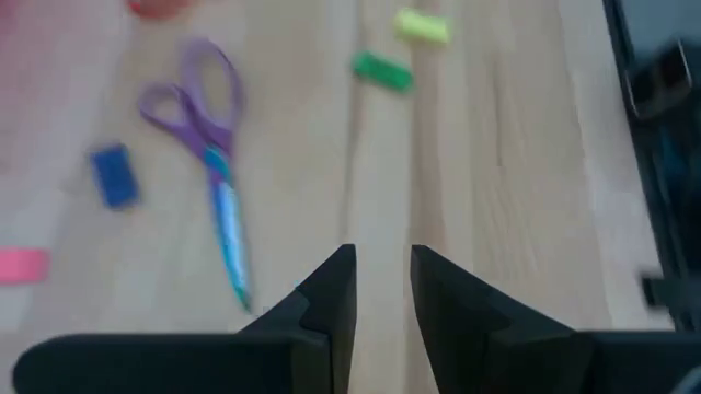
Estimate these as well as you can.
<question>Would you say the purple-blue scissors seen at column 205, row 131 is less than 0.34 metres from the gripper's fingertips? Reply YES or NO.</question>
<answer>YES.</answer>
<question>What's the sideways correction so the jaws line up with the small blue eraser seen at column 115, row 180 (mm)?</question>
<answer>172 left</answer>
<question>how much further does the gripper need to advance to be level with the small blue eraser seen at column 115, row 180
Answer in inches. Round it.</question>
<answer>5</answer>
